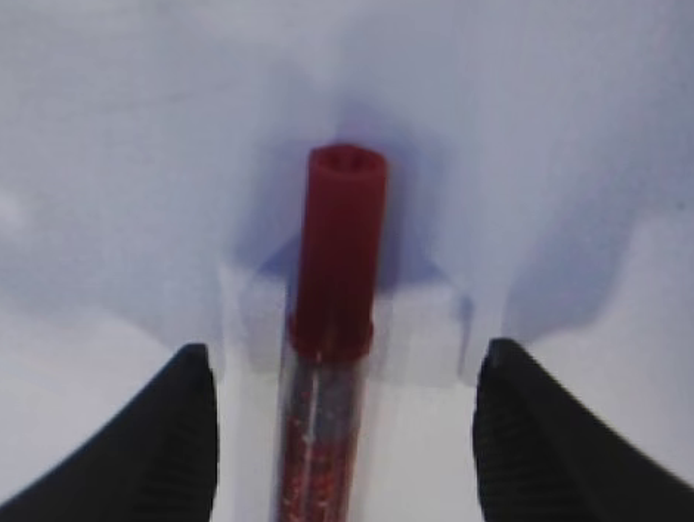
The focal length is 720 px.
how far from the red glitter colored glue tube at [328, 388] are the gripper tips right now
0.6 centimeters
